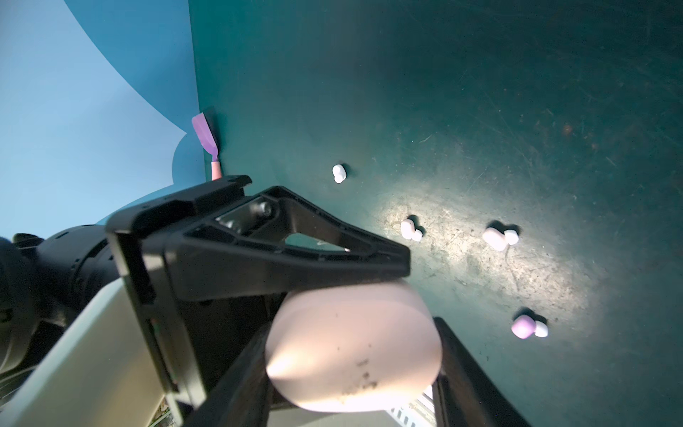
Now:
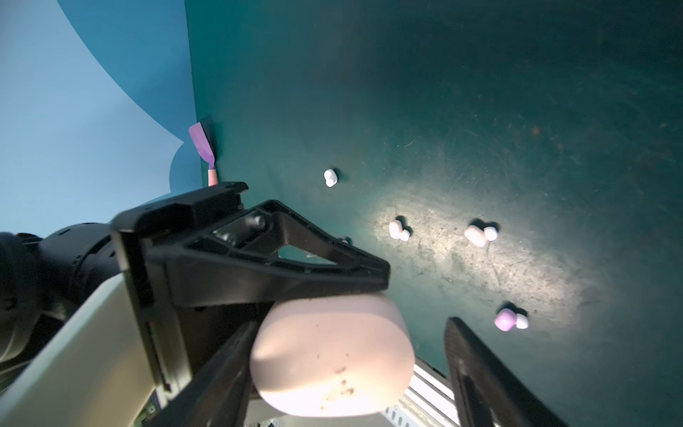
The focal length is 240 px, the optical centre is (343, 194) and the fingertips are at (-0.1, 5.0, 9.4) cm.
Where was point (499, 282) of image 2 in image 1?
[517, 287]
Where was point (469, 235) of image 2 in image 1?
[487, 237]
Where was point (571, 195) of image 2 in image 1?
[603, 199]
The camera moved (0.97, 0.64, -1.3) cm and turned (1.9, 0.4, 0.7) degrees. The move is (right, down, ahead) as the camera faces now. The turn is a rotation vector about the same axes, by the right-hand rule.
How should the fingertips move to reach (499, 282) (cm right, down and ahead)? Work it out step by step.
Same point in image 1: (517, 287)
Lens distortion: small
Corrected for the turn = (517, 287) rotated by (-1.9, -0.4, -0.7) degrees = (518, 294)
Parallax in x = 518 - 499 = 19 px
Pixels from centre = 518 - 343 = 175 px
Depth = (focal length · move right - pixels from centre · move ahead) / parallax = (240 · 0.97 - 175 · (-1.3)) / 19 = (232.8 - (-227.5)) / 19 = 460.3 / 19 = 24.2 cm
Right of the camera ≈ 15.6 cm
Down from the camera ≈ 8.4 cm
From the fingertips = (right, down, depth) - fingertips = (15.6, 8.4, 24.2) - (-0.1, 5.0, 9.4) = (15.7, 3.4, 14.8) cm
Is that point where the fingertips would close? no
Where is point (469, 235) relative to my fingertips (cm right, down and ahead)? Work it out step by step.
Same point in image 1: (487, 237)
Lens distortion: small
Corrected for the turn = (487, 237) rotated by (-1.9, -0.4, -0.7) degrees = (486, 243)
Parallax in x = 486 - 469 = 17 px
Pixels from centre = 486 - 343 = 143 px
Depth = (focal length · move right - pixels from centre · move ahead) / parallax = (240 · 0.97 - 143 · (-1.3)) / 17 = (232.8 - (-185.9)) / 17 = 418.7 / 17 = 24.6 cm
Right of the camera ≈ 12.9 cm
Down from the camera ≈ 3.9 cm
From the fingertips = (right, down, depth) - fingertips = (12.9, 3.9, 24.6) - (-0.1, 5.0, 9.4) = (13.0, -1.1, 15.2) cm
Is that point where the fingertips would close? no
